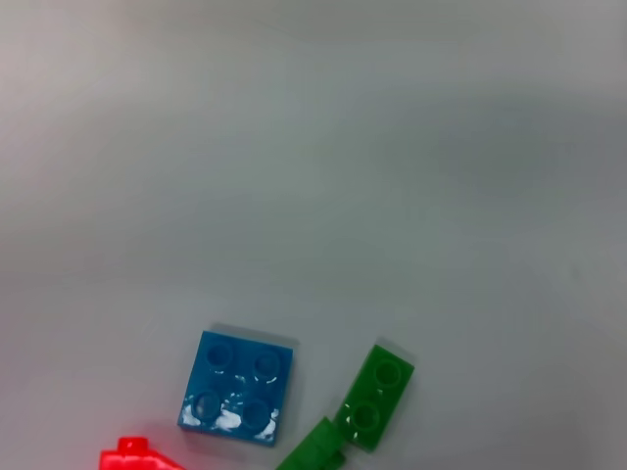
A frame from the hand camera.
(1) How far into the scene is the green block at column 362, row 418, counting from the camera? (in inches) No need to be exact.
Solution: 7 inches or so.
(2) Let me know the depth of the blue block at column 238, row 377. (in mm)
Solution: The camera is 192 millimetres from the blue block at column 238, row 377.
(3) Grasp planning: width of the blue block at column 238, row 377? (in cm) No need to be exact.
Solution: I'd put it at 3 centimetres.
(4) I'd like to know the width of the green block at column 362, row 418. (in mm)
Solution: About 15 millimetres, judging by the image.
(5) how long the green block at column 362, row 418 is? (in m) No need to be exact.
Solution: Looks like 0.03 metres.
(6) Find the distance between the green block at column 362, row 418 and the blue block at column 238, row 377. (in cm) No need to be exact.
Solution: Around 4 centimetres.
